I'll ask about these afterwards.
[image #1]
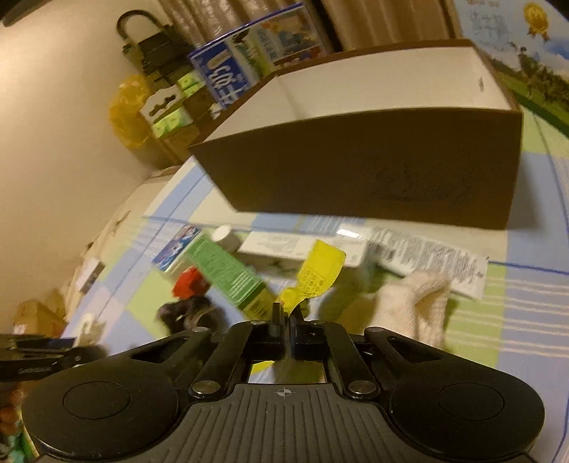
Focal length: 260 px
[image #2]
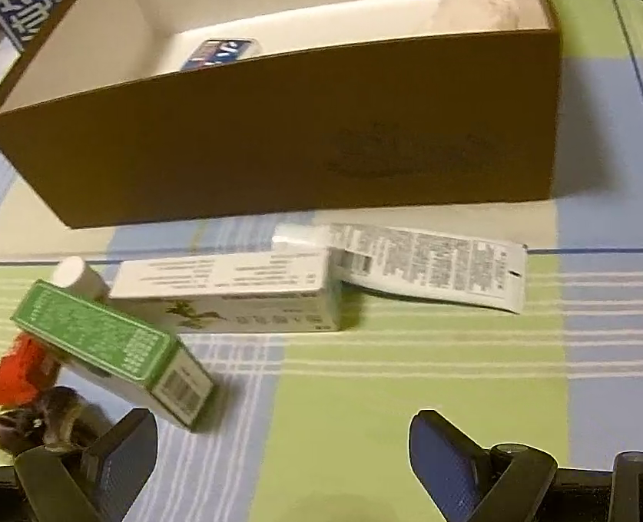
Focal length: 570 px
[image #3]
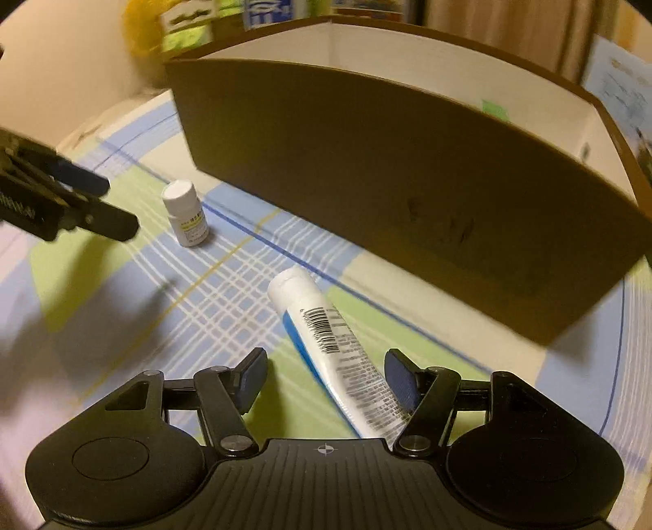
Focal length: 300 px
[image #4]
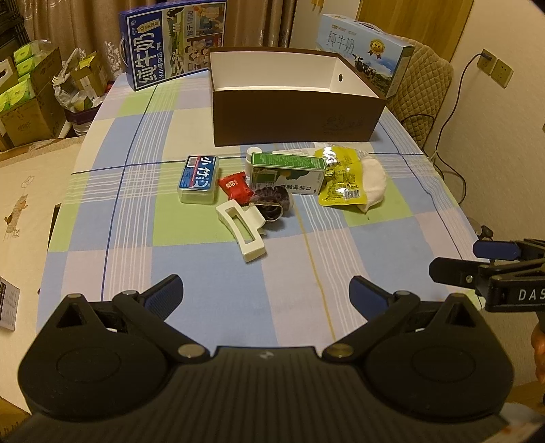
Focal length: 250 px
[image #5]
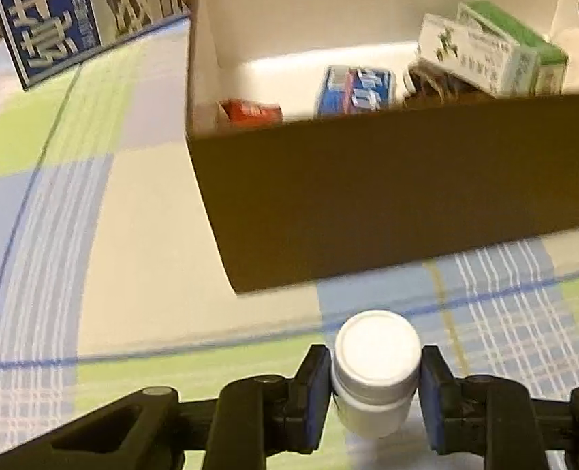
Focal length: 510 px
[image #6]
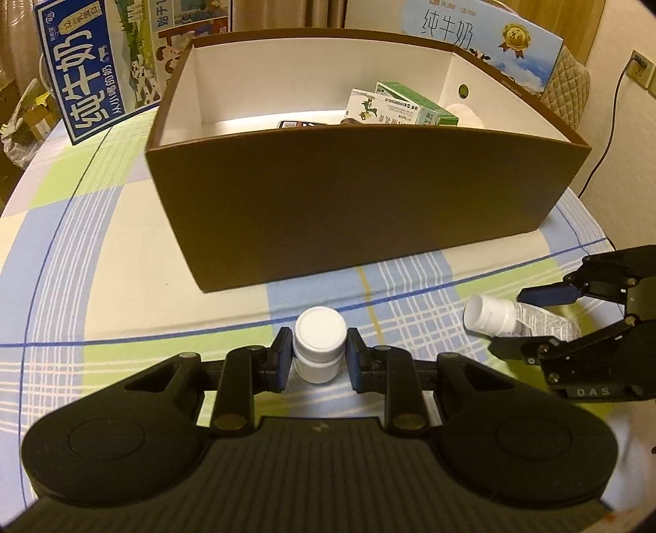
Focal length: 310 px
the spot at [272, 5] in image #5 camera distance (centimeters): 40
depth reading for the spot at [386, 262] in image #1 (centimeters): 21
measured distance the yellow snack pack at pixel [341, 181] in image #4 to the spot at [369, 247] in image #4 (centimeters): 12
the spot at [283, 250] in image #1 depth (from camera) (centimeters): 24
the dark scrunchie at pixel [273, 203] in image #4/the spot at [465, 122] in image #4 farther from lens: spot at [465, 122] in image #4
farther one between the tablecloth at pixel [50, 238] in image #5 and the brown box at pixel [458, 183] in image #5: tablecloth
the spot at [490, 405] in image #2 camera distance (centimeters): 26
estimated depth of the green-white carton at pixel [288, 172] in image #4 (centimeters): 38
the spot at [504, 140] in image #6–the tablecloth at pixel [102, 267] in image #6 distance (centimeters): 31
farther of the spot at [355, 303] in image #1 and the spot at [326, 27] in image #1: spot at [326, 27] in image #1
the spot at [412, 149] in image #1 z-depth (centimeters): 17
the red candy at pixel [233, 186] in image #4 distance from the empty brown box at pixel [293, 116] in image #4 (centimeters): 18
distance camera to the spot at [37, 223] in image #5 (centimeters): 35
